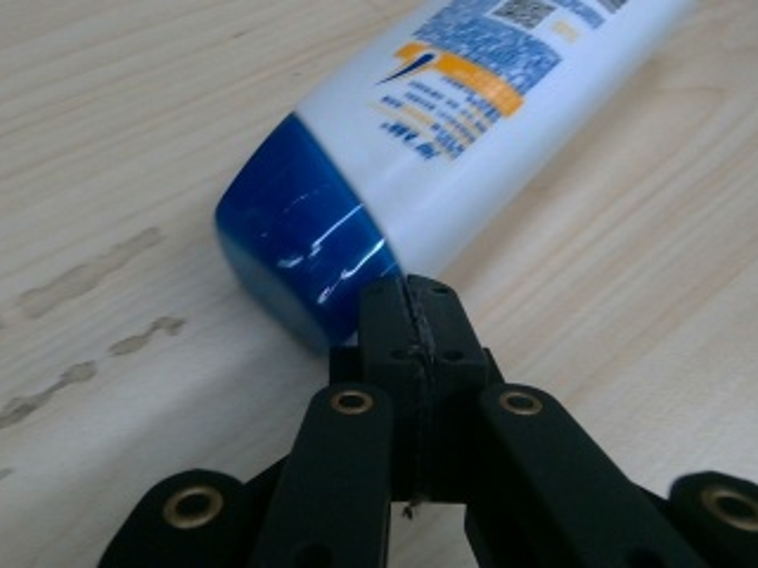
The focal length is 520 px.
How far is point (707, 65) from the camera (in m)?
0.179
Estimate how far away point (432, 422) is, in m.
0.078
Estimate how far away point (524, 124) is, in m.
0.124
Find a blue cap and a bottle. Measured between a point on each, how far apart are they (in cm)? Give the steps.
Blue cap: at (299, 235), depth: about 11.2 cm
Bottle: at (373, 183), depth: about 11.3 cm
Offset in the image plane: about 2.0 cm
Depth offset = 11.3 - 11.2 = 0.1 cm
Total distance = sqrt(offset in the image plane^2 + depth offset^2) = sqrt(2.0^2 + 0.1^2) = 2.0 cm
